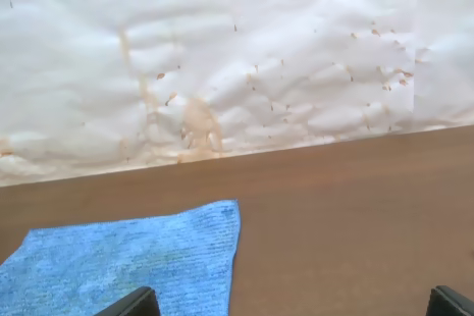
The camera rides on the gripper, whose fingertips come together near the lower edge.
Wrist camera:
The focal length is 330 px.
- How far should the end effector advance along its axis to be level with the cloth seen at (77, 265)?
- 0.21 m
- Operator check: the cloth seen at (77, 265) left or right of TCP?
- Left
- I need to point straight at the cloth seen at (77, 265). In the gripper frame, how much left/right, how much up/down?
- Left 0.25 m / down 0.18 m
